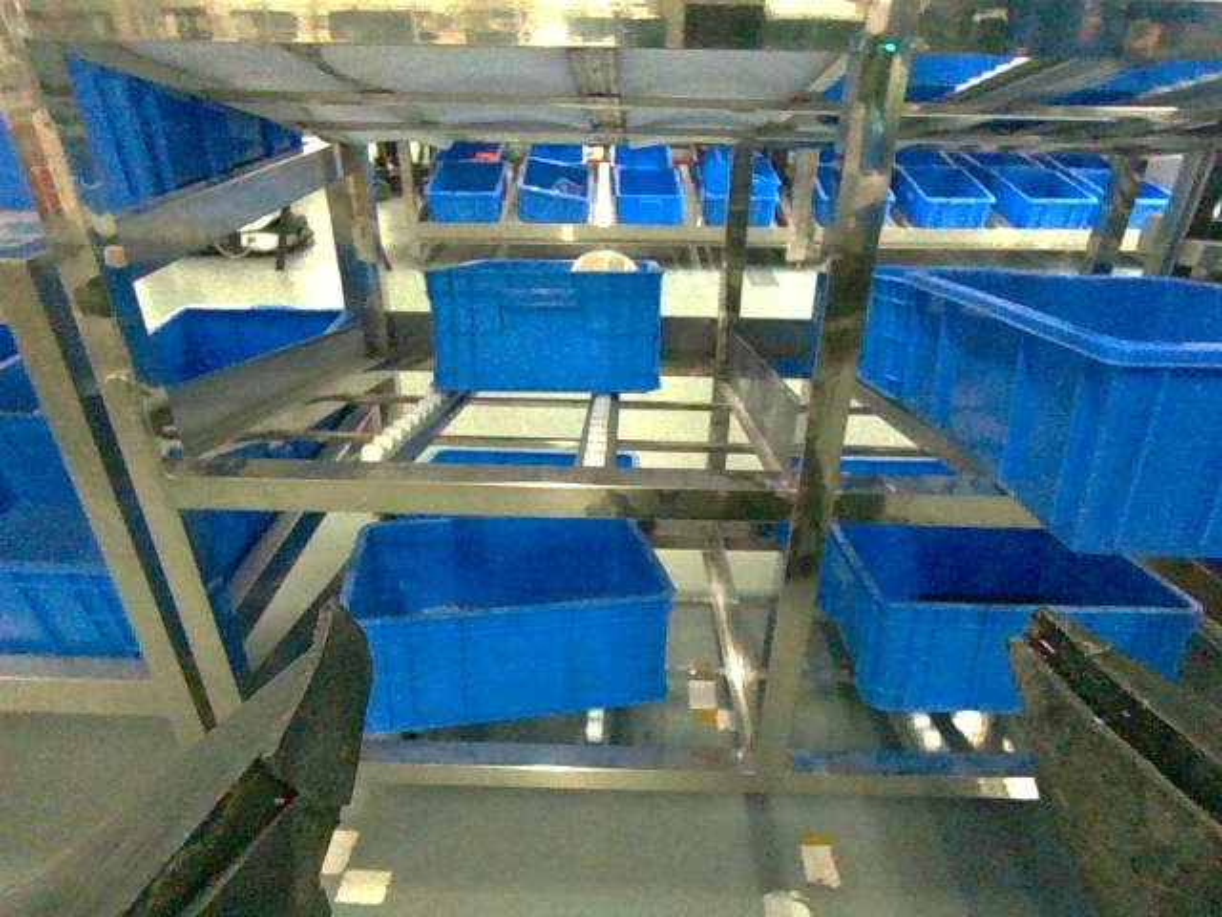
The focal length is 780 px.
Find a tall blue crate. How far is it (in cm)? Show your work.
Position in the image: (520, 325)
Edges: (434, 325), (659, 325)
Apparent size = 659 - 434 = 225 px
Real size ~ 29.5 cm
Distance from the camera = focal length * real size / apparent size = 780 * 29.5 / 225 = 102.3 cm
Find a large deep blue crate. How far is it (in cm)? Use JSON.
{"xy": [493, 619], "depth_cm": 96.8}
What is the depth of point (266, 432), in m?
0.956
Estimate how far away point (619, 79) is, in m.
0.729
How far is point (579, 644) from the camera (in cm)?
101.5
